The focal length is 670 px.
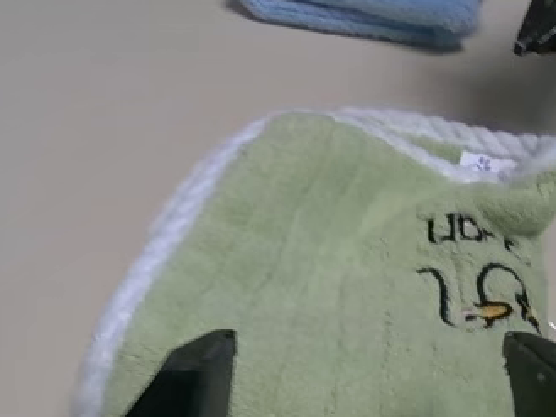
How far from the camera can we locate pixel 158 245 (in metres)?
0.20

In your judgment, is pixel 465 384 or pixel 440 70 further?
pixel 440 70

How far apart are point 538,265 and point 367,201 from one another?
0.203 ft

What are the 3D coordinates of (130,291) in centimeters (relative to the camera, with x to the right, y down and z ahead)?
(-4.0, 2.3, 18.3)

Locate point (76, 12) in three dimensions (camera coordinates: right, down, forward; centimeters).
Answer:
(-12.2, -11.9, 42.9)

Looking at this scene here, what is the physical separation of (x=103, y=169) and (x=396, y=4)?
0.624ft

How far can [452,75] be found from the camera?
386 millimetres

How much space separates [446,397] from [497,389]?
0.01 meters

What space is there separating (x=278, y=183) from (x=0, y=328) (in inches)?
4.51

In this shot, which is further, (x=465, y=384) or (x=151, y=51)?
(x=151, y=51)

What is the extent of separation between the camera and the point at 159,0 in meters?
0.44

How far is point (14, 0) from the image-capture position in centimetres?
43.7

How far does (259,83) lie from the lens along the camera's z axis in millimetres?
372

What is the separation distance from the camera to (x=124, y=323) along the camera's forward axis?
175 millimetres

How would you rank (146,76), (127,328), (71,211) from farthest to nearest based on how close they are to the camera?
(146,76), (71,211), (127,328)

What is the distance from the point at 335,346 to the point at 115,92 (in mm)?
226

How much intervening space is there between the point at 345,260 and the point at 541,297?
0.213ft

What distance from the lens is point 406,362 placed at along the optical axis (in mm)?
185

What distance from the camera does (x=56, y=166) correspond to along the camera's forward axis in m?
0.32

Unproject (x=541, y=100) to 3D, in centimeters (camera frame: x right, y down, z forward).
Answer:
(14.5, -5.9, 36.9)

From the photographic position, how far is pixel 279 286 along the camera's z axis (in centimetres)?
20.3

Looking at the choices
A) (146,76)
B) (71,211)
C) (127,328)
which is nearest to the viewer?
(127,328)
